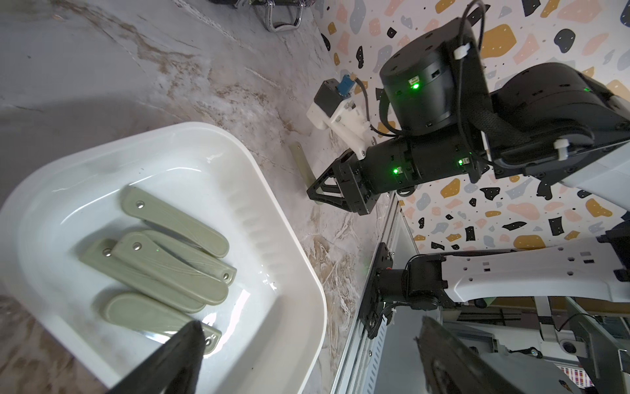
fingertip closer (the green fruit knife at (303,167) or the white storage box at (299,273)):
The white storage box.
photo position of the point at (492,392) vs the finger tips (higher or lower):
Lower.
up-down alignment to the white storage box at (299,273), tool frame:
92 mm down.
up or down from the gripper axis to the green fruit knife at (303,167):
Down.
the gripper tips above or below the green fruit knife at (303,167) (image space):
Below.
